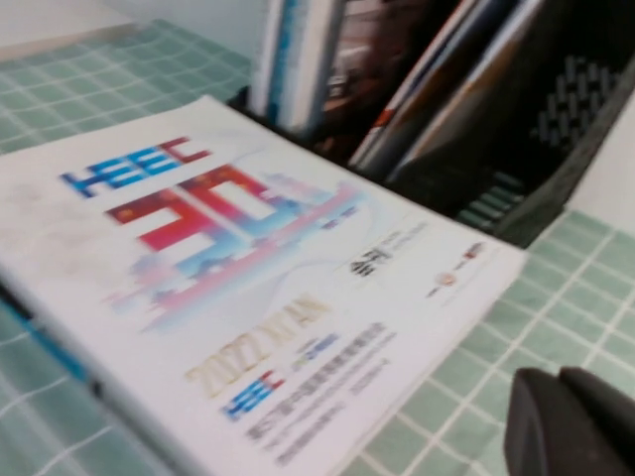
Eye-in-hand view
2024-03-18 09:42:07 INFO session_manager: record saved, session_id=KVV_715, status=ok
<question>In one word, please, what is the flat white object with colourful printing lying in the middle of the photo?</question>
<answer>Book</answer>
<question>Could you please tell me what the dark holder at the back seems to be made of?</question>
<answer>Black mesh, probably metal</answer>
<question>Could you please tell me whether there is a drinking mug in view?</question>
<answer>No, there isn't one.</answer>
<question>Measure how much further back the point at [209, 68] is relative to the spot at [556, 308].</question>
<answer>25.1 cm</answer>
<question>Let me check the distance from the point at [570, 365] to the spot at [556, 308].</question>
<answer>5.8 cm</answer>
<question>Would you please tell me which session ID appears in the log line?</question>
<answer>KVV_715</answer>
<question>Determine the additional camera distance of the point at [576, 83] over the point at [437, 263].</question>
<answer>19.1 cm</answer>
